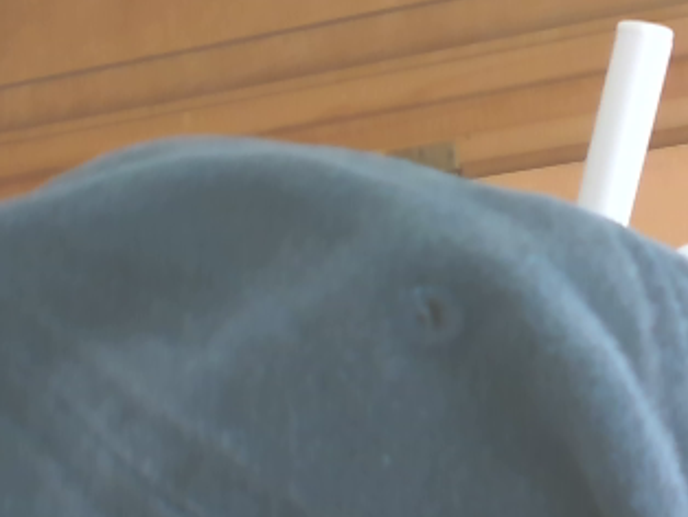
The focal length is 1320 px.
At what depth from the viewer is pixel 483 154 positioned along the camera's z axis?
1.73 meters

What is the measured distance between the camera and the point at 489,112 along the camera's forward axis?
1.74 meters

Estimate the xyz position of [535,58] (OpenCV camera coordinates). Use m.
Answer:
(0.254, -0.266, 1.740)

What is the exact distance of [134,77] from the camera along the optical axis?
1.95m

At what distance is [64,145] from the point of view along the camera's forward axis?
1964 mm

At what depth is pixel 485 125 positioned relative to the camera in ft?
5.70

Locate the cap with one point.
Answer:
(274, 452)

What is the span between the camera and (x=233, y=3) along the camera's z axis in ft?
6.28

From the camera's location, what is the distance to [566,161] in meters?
1.69

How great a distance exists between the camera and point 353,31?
6.056 feet
